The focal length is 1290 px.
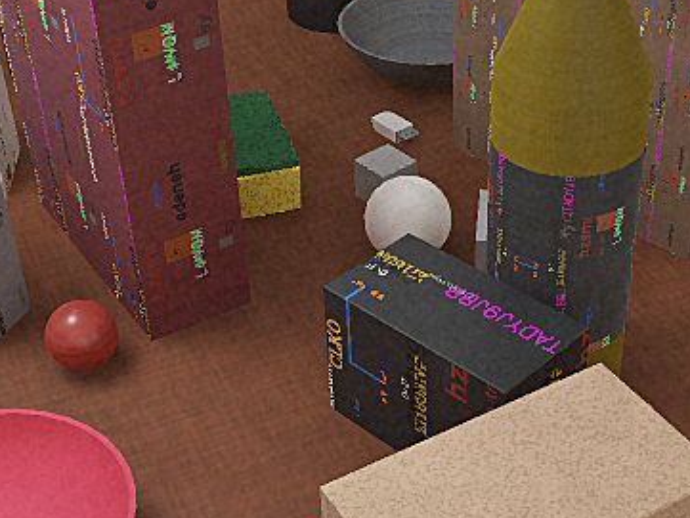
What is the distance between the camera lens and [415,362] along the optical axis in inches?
24.32

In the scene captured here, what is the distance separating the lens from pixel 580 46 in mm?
569

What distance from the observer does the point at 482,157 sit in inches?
34.94

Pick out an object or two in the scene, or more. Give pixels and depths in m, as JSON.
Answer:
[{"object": "bowl", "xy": [404, 31], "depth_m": 1.032}, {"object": "ball", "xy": [81, 335], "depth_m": 0.705}, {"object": "box", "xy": [436, 343], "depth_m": 0.607}, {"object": "plug", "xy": [394, 129], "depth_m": 0.910}]

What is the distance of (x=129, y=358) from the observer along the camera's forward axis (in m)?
0.74

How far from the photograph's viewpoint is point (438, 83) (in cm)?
95.0

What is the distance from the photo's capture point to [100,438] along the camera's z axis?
2.063 feet

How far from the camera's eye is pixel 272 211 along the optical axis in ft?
2.77
